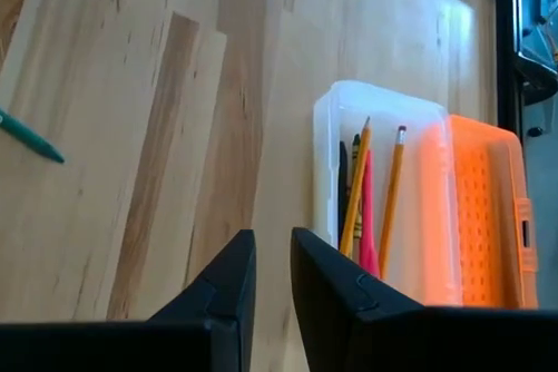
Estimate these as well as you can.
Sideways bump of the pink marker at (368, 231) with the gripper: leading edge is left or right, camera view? right
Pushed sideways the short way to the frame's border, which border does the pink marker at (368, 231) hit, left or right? right
